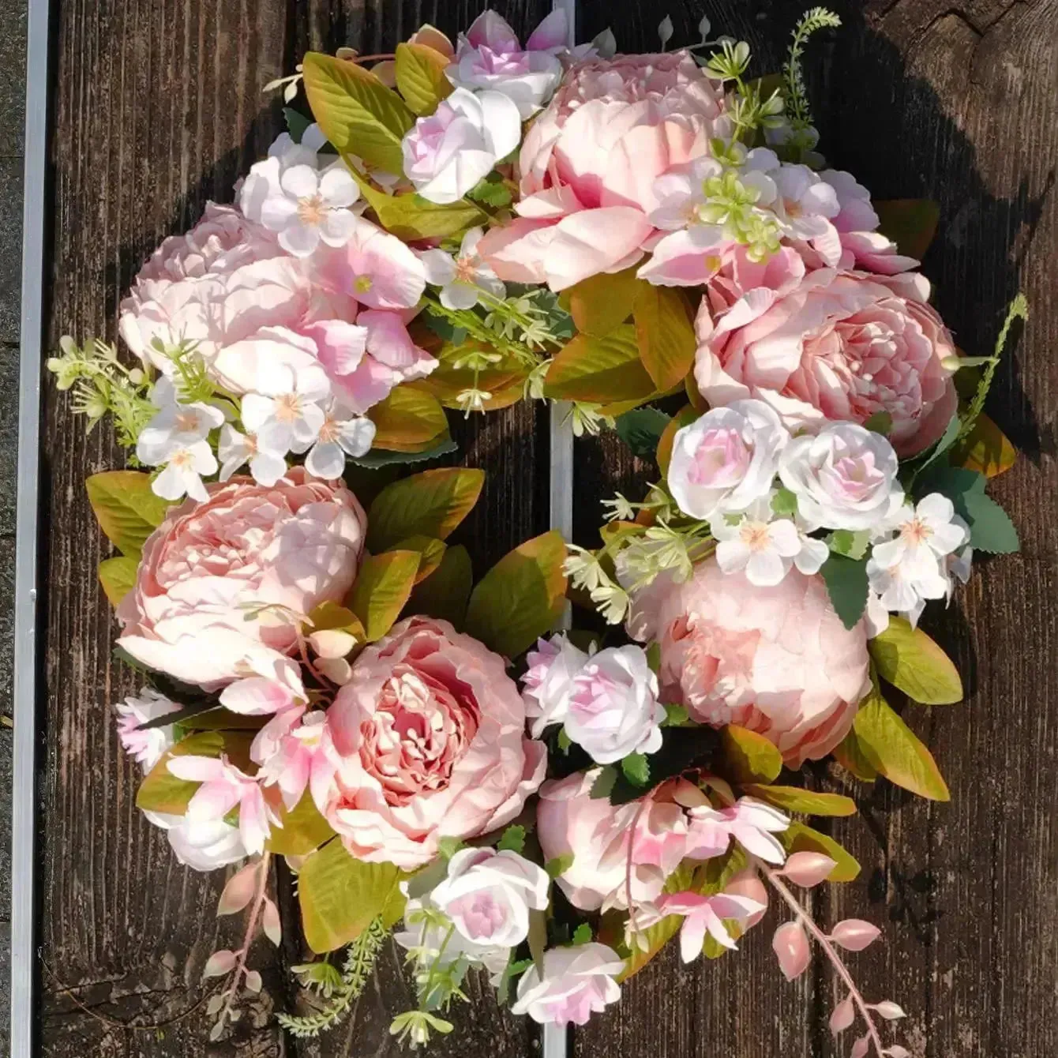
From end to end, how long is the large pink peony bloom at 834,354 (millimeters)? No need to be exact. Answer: around 97 mm
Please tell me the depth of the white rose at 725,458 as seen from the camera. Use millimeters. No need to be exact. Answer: Somewhere near 553 mm.
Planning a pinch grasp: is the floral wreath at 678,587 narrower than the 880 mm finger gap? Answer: Yep.
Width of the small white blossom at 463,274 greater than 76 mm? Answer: Nope.
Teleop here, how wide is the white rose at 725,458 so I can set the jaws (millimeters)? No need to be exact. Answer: Just about 48 mm.
